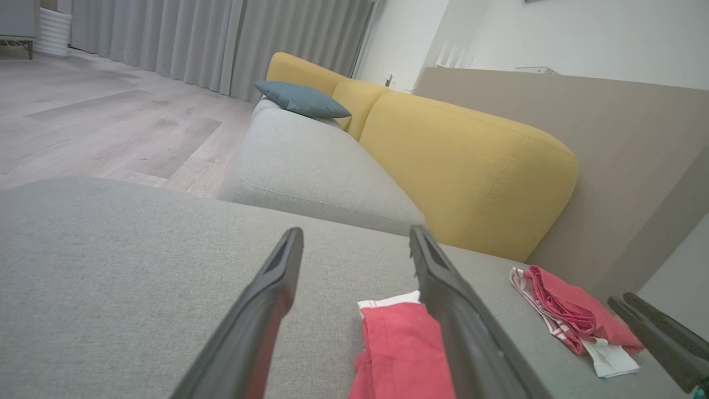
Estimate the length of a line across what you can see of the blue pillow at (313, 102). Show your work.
True size ≈ 65.7 cm
Edge pixels: (254, 83), (350, 115)
Apparent size = √((350 - 254)² + (115 - 83)²) = 101 px
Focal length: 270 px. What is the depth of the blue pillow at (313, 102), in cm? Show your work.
Depth = focal length · true size / apparent size = 270 · 65.7 / 101 = 175.6 cm
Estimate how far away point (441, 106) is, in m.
1.025
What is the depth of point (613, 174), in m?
0.692
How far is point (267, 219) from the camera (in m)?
0.418
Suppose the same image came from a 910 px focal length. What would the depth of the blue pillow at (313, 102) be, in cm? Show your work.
Depth = focal length · true size / apparent size = 910 · 65.7 / 101 = 592.0 cm
